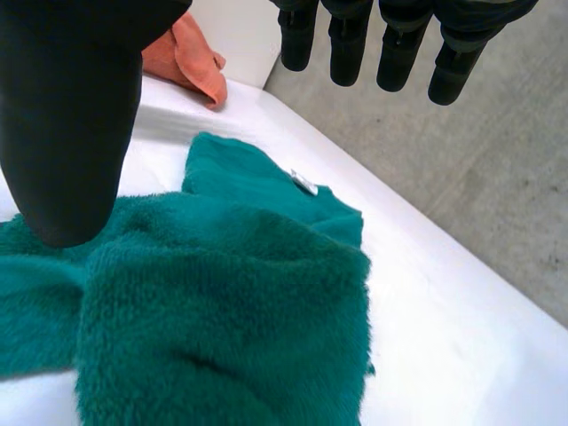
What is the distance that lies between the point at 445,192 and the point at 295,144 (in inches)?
12.22

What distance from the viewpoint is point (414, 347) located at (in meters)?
0.313

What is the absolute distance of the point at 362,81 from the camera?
2.607 ft

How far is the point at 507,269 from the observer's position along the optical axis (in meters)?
0.617

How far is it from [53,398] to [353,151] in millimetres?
750

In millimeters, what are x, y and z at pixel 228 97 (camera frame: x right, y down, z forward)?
(-108, -233, 722)

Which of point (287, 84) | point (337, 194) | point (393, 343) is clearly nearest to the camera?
point (393, 343)

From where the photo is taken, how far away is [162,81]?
0.587 metres

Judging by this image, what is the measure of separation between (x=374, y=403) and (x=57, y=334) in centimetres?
20.2

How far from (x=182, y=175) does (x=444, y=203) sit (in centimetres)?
53.1

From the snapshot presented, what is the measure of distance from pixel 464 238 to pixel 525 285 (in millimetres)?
124

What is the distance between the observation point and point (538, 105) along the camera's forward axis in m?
0.580

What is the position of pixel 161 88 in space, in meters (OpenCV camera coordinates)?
(-0.191, -0.194, 0.555)

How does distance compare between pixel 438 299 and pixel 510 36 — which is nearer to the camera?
pixel 438 299

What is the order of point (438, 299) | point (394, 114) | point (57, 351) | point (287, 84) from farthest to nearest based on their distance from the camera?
point (287, 84), point (394, 114), point (438, 299), point (57, 351)

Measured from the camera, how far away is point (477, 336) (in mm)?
386

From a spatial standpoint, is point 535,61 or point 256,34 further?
point 256,34

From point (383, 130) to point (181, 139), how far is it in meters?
0.487

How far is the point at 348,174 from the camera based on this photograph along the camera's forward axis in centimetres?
67.6

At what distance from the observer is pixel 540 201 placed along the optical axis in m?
0.582

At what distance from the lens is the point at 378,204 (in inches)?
23.99

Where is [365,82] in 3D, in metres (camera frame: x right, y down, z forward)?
(0.192, -0.289, 0.792)
